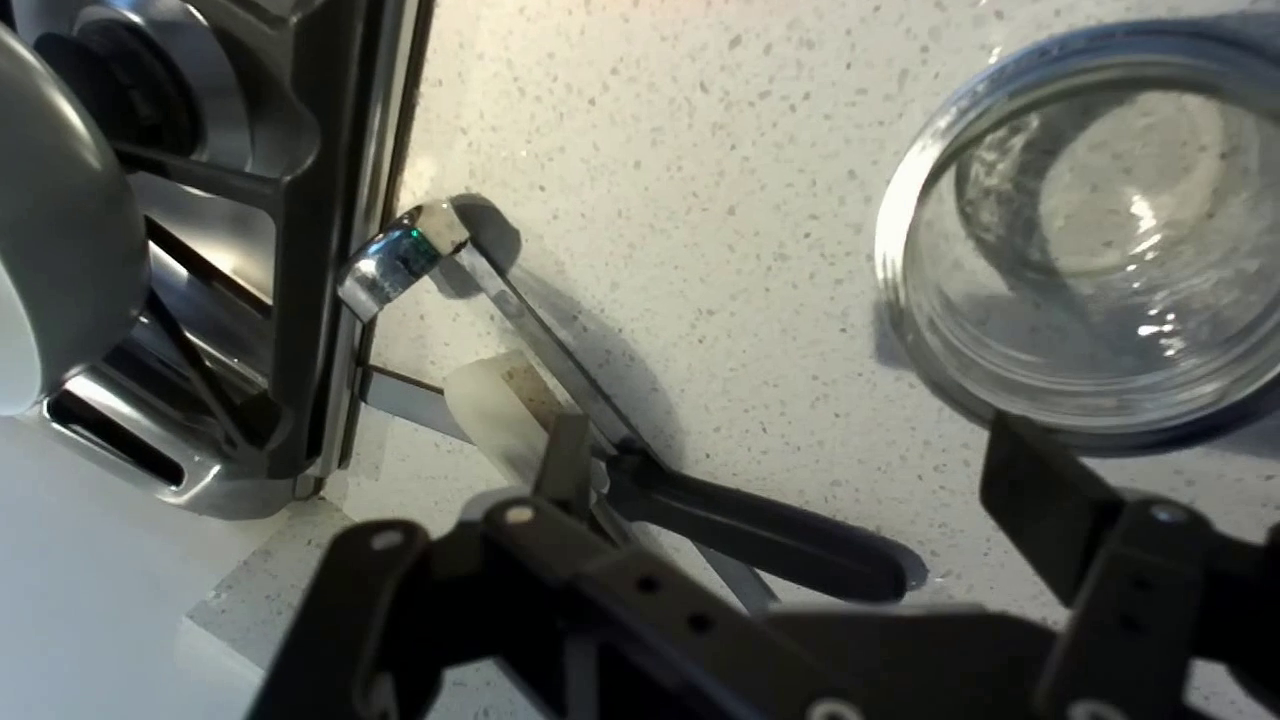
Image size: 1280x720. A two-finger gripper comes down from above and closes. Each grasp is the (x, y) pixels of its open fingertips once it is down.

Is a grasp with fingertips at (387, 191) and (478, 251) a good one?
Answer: Yes

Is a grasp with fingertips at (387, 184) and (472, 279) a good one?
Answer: Yes

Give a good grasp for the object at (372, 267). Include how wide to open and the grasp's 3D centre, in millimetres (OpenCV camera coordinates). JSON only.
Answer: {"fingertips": [[378, 199], [457, 288]], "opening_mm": 44, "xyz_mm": [-88, -46, 286]}

